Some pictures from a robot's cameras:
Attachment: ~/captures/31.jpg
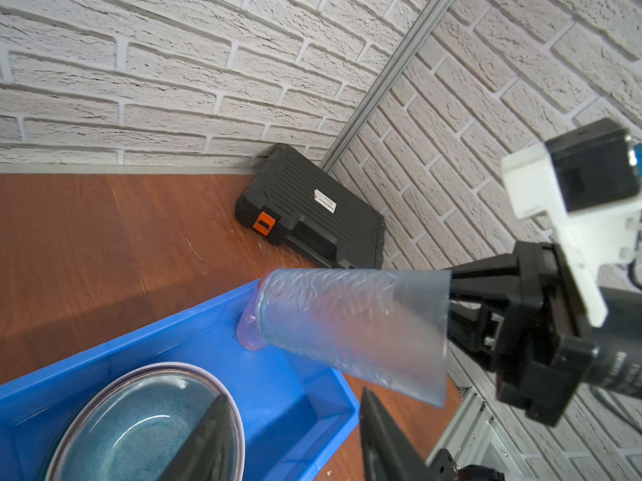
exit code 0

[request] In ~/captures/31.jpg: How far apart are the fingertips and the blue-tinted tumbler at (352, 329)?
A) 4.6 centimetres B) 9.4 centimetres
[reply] B) 9.4 centimetres
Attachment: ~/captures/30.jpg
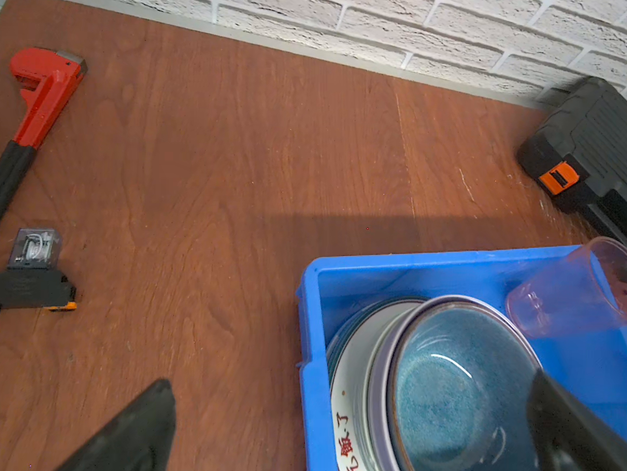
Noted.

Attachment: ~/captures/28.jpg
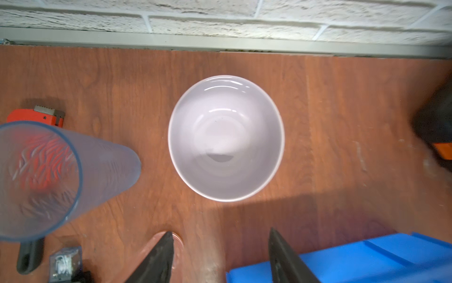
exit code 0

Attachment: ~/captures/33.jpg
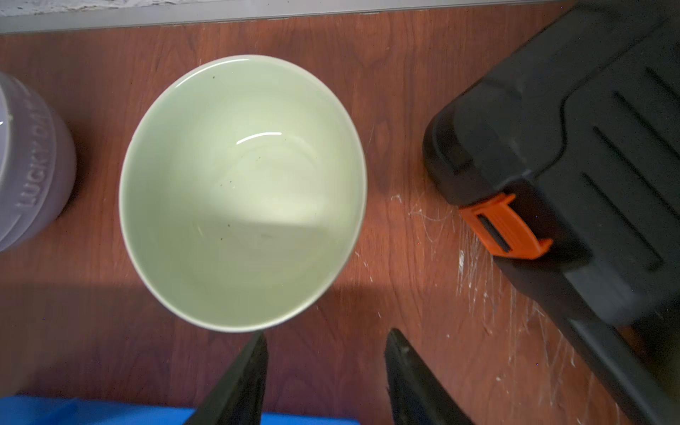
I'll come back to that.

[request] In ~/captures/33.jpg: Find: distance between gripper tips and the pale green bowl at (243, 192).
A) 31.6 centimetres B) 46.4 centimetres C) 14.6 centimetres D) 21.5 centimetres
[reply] C) 14.6 centimetres
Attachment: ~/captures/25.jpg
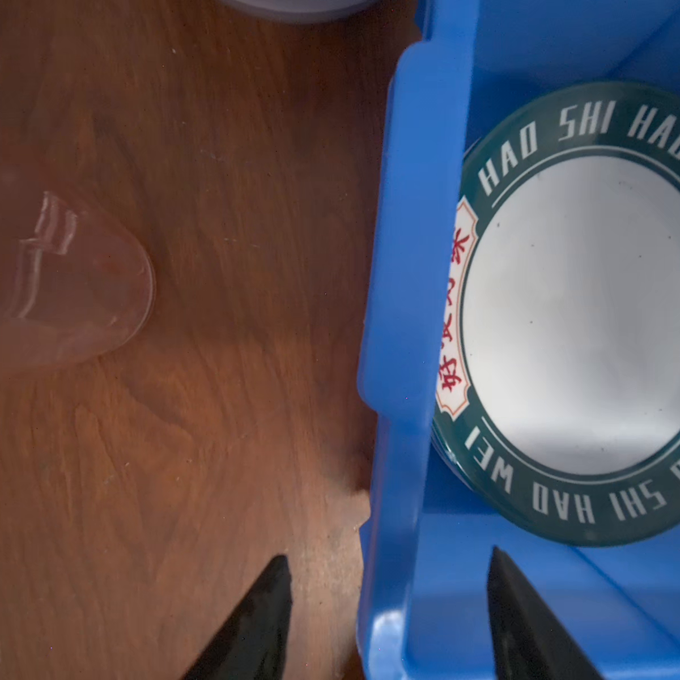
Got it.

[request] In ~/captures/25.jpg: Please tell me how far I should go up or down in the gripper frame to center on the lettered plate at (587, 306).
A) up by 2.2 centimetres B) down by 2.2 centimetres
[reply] A) up by 2.2 centimetres
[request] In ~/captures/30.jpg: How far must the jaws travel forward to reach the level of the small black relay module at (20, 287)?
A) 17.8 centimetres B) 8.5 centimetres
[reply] A) 17.8 centimetres
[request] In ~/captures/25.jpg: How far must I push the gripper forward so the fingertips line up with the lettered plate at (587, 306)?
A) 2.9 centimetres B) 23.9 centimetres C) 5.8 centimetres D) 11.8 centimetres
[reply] D) 11.8 centimetres
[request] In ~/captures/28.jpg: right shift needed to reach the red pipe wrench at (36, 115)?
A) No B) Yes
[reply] A) No
